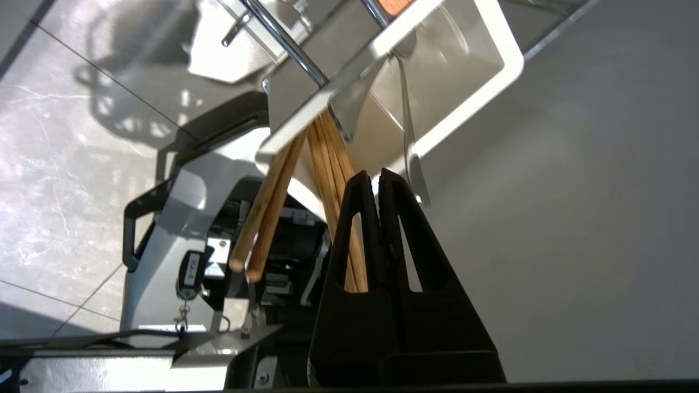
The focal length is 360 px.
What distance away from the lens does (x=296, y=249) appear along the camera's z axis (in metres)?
0.650

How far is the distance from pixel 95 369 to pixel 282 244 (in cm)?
36.6

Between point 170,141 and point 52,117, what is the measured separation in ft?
0.730

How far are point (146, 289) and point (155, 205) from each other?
0.181 m

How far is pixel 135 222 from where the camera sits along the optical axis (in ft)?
2.095

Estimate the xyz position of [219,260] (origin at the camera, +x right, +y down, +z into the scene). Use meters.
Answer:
(-0.254, 0.117, 0.705)

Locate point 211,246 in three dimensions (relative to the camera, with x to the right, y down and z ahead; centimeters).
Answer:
(-26.3, 8.8, 68.7)

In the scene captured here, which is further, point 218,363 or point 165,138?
point 165,138

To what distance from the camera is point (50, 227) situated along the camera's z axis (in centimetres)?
85.5

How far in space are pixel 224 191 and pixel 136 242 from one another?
0.730 ft

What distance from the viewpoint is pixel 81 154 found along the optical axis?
778 mm

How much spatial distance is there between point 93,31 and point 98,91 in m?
0.115

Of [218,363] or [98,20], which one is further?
[98,20]

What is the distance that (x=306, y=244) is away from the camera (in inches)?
25.35

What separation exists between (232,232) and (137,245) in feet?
0.605

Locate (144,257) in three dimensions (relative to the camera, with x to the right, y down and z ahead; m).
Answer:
(-0.378, 0.105, 0.663)

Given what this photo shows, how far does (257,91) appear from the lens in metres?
0.785

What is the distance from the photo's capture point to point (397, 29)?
0.632 feet

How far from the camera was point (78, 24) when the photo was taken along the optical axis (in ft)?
2.150

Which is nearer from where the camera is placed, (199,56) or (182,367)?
(182,367)

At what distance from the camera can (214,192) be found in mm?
606
